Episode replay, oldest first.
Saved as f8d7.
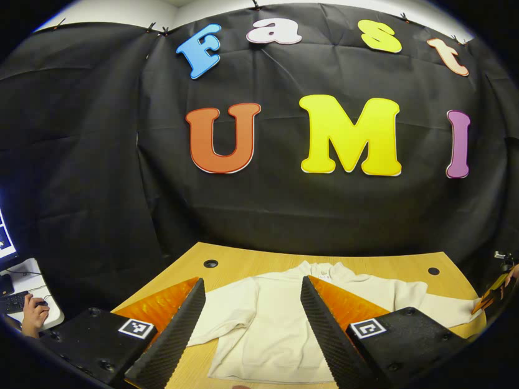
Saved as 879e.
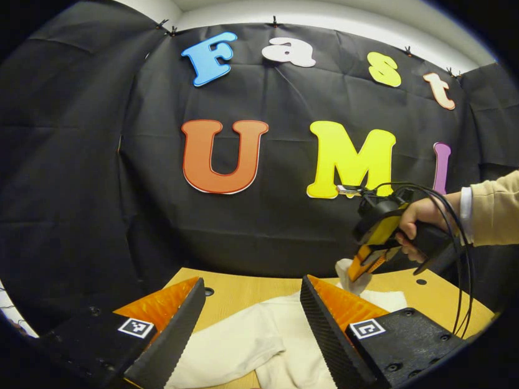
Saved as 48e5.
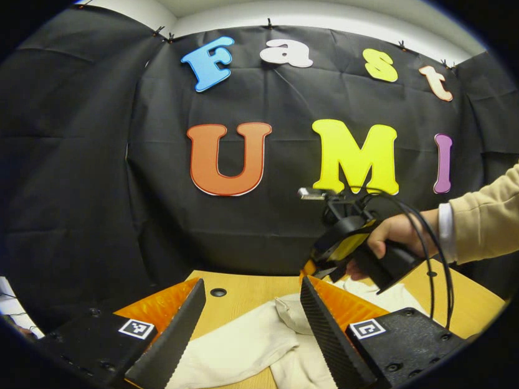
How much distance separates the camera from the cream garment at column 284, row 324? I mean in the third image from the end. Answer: I'd estimate 36.9 centimeters.
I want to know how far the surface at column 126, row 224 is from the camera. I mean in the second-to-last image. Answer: About 69.1 centimeters.
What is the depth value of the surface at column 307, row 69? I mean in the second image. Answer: About 62.6 centimeters.
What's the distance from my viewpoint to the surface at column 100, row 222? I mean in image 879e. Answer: 58.5 centimeters or so.
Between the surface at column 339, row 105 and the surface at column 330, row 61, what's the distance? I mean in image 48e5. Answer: Approximately 27.2 centimeters.
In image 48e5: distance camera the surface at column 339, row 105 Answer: I'd say 63.3 centimeters.
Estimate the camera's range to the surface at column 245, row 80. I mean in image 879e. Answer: I'd say 64.3 centimeters.
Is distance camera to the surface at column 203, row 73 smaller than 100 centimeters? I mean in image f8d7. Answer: Yes.
